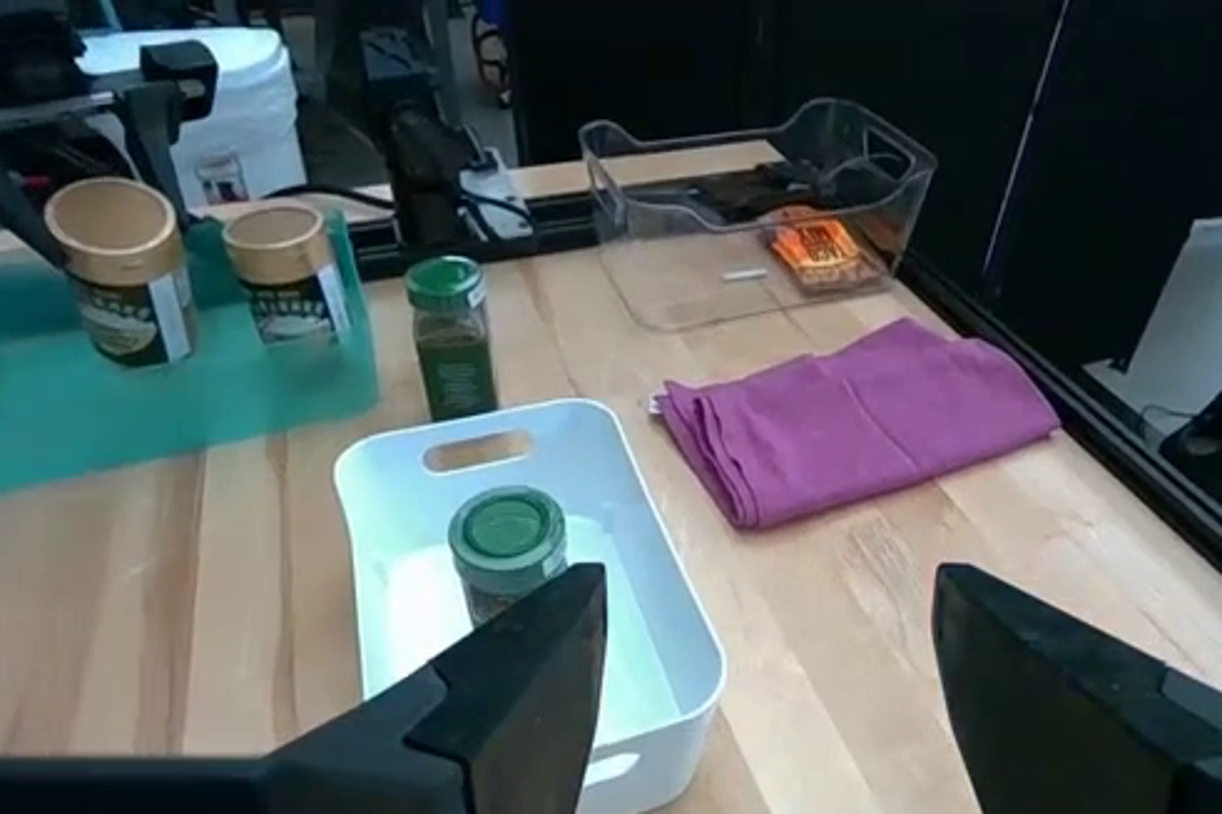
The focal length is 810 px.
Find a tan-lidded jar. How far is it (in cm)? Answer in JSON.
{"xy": [108, 215], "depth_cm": 42.8}
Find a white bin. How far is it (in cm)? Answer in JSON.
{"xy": [225, 165], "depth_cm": 168.5}
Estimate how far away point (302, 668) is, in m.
0.39
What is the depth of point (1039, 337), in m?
1.92
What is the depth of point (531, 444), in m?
0.44
